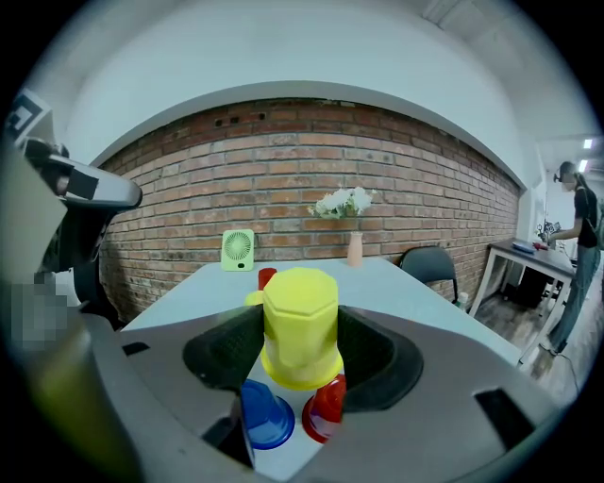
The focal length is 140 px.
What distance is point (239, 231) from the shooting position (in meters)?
0.540

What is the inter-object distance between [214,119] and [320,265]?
777mm

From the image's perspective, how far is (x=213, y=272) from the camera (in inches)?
19.54

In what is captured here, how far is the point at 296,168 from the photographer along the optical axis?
52.4 centimetres

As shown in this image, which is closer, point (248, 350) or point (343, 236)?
point (248, 350)

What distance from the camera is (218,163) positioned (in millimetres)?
501

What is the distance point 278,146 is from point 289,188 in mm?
174

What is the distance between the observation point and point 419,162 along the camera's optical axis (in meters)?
0.530

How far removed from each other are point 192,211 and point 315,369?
70.1 centimetres

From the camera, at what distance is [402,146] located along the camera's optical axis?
514mm

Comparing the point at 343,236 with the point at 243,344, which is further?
the point at 343,236

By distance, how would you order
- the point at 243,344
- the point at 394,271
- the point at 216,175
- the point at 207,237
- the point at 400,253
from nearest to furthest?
1. the point at 243,344
2. the point at 394,271
3. the point at 216,175
4. the point at 207,237
5. the point at 400,253

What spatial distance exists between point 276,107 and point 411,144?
63.9 cm

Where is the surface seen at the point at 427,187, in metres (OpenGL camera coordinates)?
(0.626, 0.255, -0.556)

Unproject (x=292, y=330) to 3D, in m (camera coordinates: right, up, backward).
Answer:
(-0.006, -0.056, -0.078)

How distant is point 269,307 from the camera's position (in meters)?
0.085

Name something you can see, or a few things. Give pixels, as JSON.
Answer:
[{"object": "blue plastic cup", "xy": [264, 416]}, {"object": "red plastic cup", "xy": [326, 414]}]

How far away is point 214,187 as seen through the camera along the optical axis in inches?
20.47
